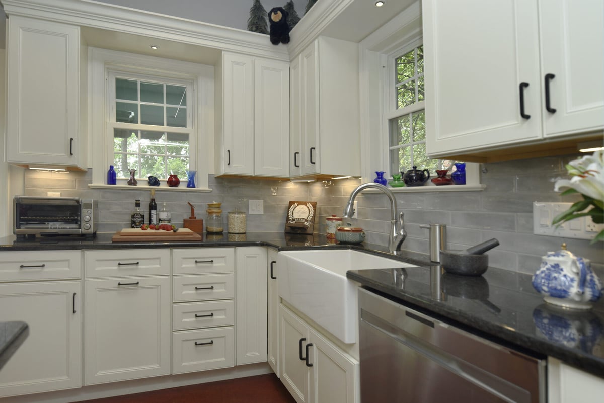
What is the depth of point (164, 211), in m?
2.998
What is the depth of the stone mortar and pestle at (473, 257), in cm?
141.7
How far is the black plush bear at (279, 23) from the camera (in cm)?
301.8
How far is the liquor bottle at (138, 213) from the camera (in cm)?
292.4
